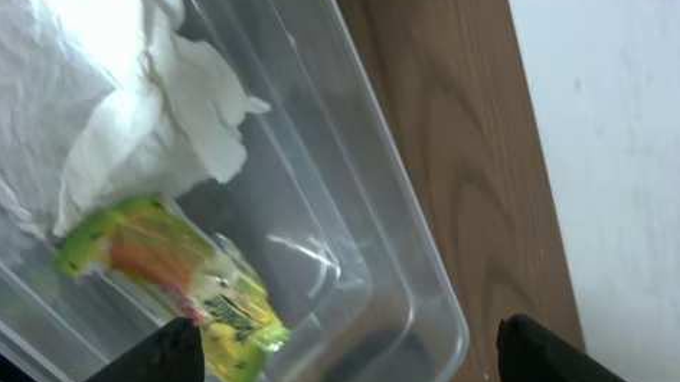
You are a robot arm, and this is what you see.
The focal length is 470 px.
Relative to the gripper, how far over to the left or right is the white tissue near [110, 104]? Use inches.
3.8 in left, more or less.
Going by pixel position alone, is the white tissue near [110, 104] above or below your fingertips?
The white tissue near [110, 104] appears above the fingertips in the camera image.
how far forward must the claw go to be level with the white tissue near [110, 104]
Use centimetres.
11.4 cm or so.
